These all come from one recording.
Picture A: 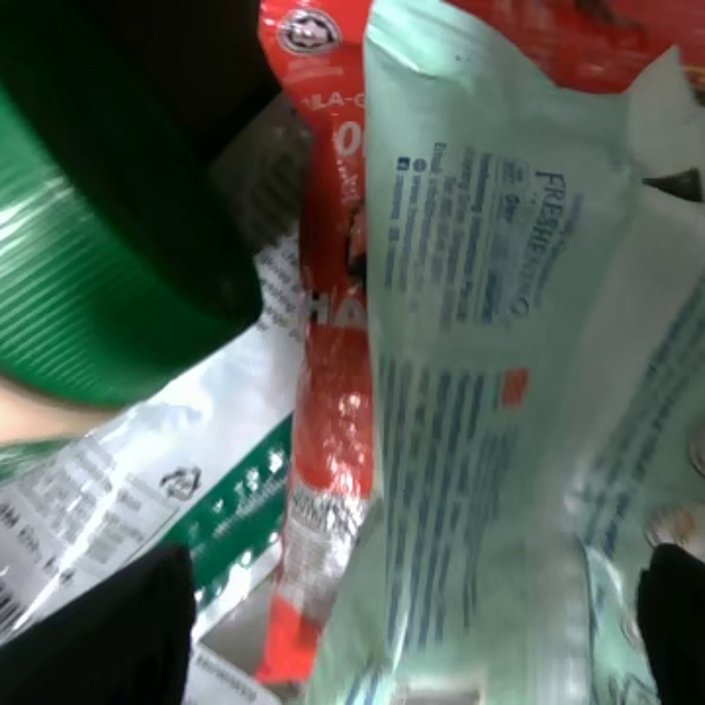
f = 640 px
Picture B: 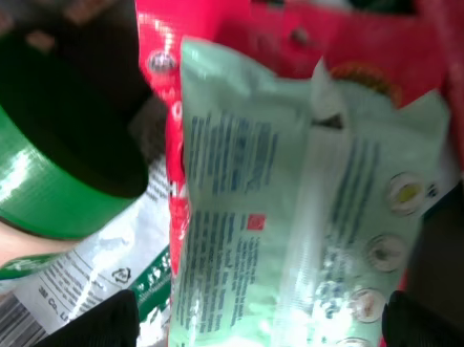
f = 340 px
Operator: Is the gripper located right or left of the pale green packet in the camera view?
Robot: Left.
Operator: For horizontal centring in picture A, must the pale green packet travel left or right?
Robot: Left.
